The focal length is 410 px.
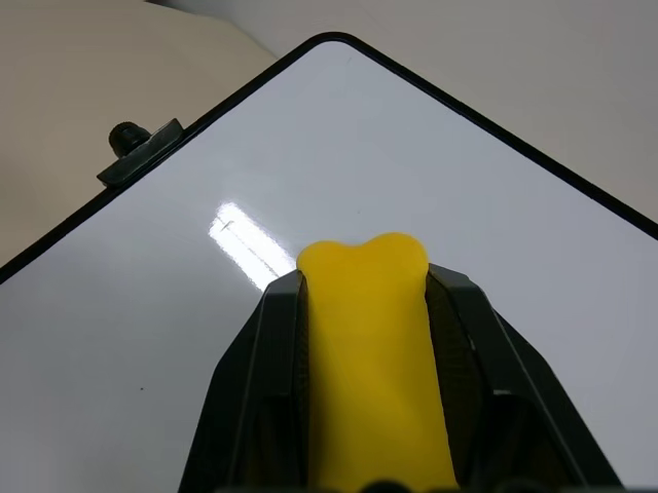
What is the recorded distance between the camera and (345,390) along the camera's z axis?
0.285 feet

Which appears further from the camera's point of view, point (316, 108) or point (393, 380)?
point (316, 108)

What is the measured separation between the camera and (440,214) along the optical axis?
0.13m

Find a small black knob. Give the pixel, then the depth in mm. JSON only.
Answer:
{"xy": [125, 136], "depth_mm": 136}

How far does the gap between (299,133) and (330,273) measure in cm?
6.3

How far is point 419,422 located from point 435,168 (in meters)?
0.08

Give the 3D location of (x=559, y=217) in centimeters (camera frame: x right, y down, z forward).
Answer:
(7.2, -0.9, 12.4)

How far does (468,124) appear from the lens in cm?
14.0

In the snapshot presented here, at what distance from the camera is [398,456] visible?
0.08 meters

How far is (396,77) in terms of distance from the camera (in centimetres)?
14.9

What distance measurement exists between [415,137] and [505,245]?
4.7 centimetres

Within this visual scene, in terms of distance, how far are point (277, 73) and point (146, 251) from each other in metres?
0.08

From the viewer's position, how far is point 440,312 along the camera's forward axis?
84 mm

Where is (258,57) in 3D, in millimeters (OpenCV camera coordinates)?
(-88, -251, 537)

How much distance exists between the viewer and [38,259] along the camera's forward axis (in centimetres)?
12.1

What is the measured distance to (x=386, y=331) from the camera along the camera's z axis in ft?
0.30

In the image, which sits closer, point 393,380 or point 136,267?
point 393,380

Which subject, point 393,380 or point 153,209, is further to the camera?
point 153,209
